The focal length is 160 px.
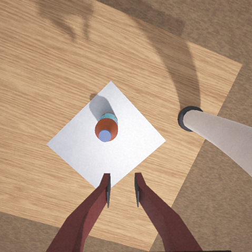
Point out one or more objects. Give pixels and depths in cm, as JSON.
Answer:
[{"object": "bottle", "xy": [107, 126], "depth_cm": 39.9}]

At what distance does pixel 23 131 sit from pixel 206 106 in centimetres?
65.6

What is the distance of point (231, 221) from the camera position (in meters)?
1.669

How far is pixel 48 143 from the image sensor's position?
55.7 centimetres

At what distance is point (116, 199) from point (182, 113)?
0.416 meters

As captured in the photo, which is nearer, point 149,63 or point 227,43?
point 149,63

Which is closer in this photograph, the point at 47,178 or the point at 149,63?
the point at 149,63

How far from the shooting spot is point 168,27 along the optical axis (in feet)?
4.012

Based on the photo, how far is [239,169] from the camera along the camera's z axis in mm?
1534

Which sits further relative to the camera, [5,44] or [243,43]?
[243,43]

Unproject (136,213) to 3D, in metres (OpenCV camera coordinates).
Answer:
(0.043, 0.362, 0.645)

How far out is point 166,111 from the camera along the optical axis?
55.6 centimetres

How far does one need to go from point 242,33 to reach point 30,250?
9.292 feet

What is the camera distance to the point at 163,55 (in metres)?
0.515

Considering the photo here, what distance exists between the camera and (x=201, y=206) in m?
1.607

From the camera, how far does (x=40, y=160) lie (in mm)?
570

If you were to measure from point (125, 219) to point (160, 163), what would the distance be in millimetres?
285

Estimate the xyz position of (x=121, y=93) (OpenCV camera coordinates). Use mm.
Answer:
(-14, -110, 534)
